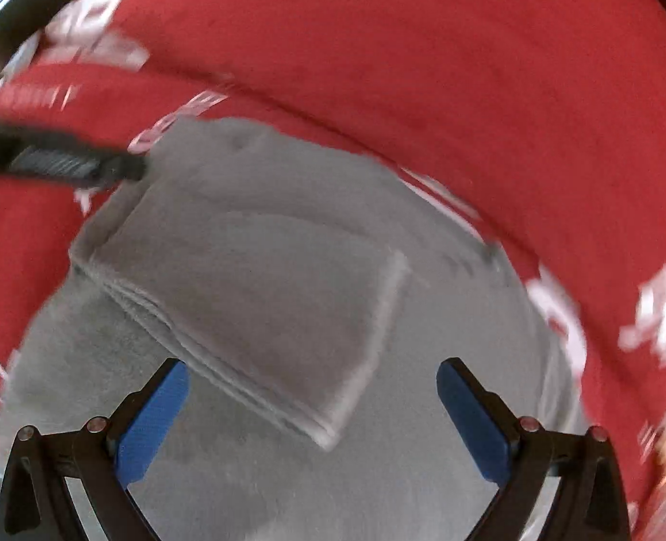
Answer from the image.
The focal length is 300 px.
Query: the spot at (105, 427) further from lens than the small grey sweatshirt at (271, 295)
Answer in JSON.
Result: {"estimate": false}
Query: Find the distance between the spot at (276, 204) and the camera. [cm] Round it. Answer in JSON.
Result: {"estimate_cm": 21}
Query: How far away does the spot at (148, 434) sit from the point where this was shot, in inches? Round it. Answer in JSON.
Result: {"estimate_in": 3}
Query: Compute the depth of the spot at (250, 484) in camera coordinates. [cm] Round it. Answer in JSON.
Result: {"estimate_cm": 13}
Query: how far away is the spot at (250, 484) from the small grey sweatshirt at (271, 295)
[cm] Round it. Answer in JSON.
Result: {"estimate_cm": 12}
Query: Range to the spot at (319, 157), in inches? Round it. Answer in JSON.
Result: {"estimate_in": 10}
